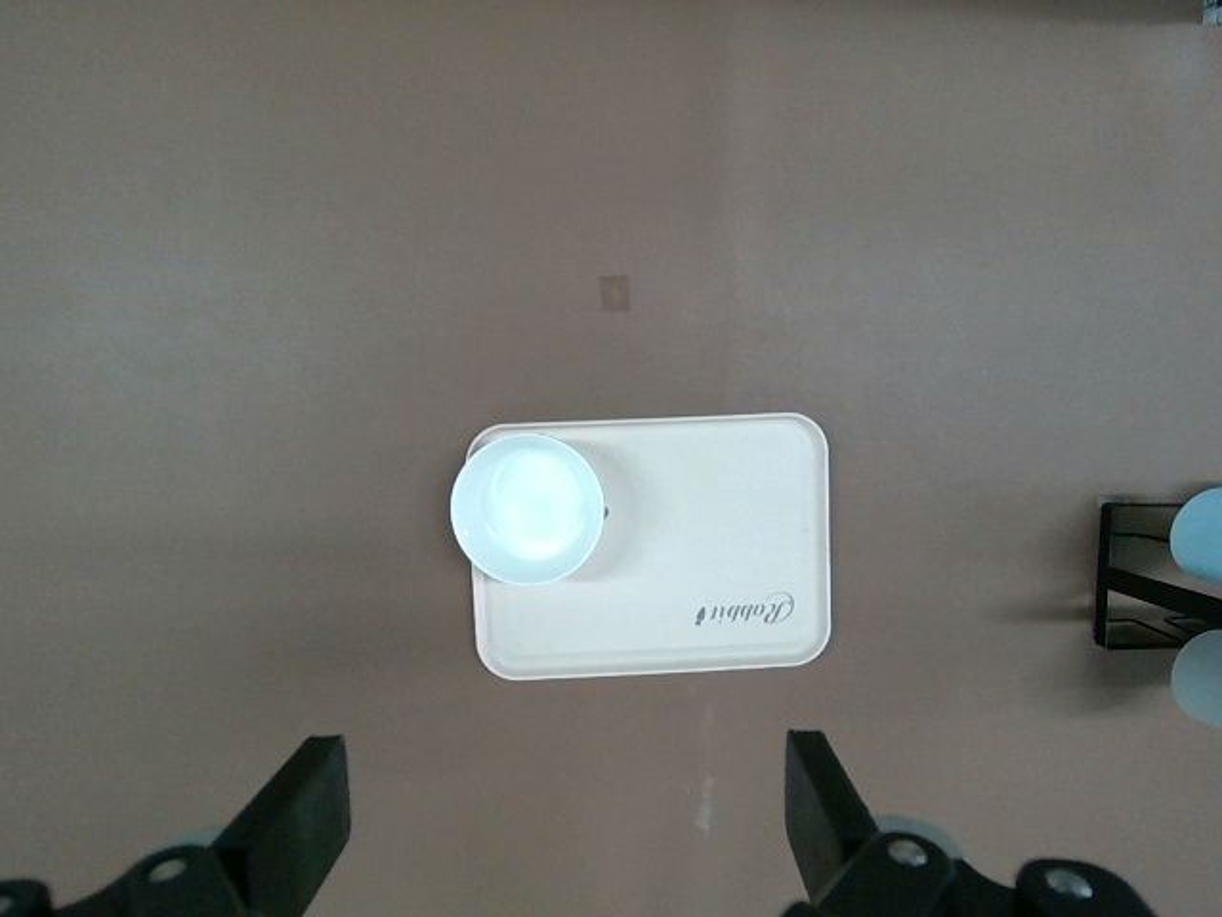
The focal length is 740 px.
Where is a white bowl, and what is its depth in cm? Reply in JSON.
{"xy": [527, 507], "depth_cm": 60.8}
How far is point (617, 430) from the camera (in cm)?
62.5
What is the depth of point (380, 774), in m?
0.642
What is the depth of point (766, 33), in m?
0.605
